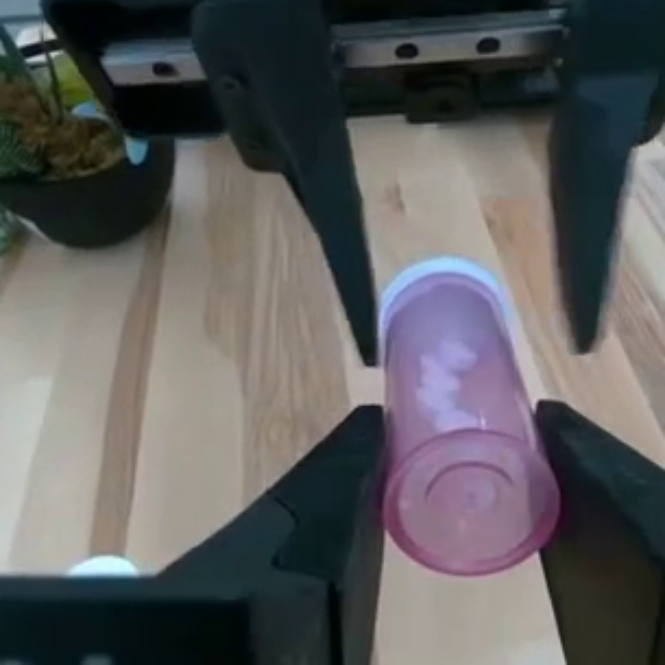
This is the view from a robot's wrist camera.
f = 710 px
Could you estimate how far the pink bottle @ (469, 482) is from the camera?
3.5 inches
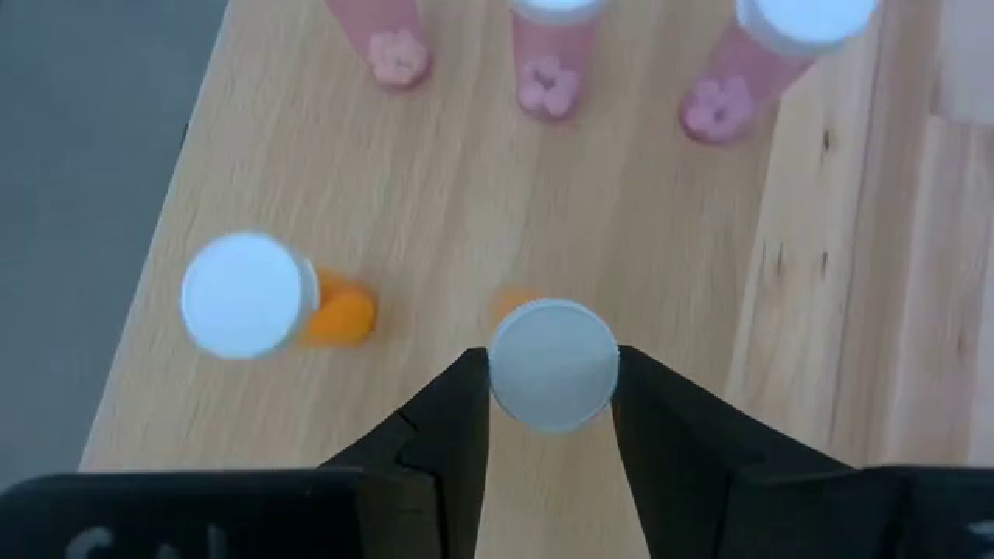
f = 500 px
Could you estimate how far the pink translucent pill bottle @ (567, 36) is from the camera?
4.7 inches
